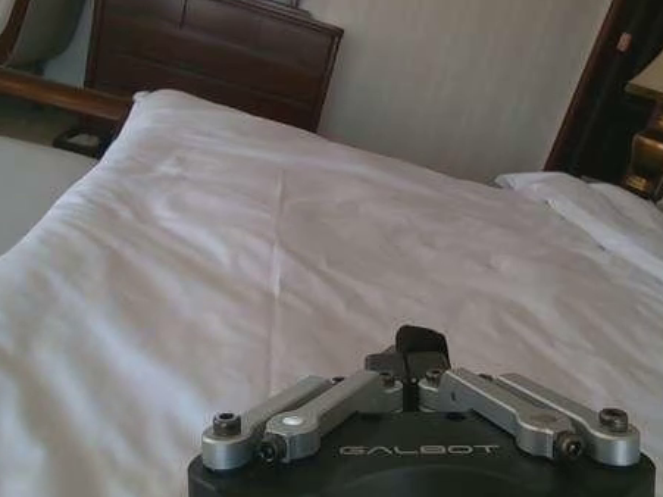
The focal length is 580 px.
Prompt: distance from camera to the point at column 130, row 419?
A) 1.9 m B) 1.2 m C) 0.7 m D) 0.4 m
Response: D

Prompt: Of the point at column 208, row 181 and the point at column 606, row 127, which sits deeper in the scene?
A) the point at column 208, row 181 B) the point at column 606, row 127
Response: B

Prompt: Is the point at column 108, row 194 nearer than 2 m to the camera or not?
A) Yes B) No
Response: A

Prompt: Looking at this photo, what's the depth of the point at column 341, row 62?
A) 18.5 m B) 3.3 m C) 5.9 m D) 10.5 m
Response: B

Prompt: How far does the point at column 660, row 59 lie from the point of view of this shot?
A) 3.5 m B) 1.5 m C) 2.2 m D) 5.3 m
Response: C

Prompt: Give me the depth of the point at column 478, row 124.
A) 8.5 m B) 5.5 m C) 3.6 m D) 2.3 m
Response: C

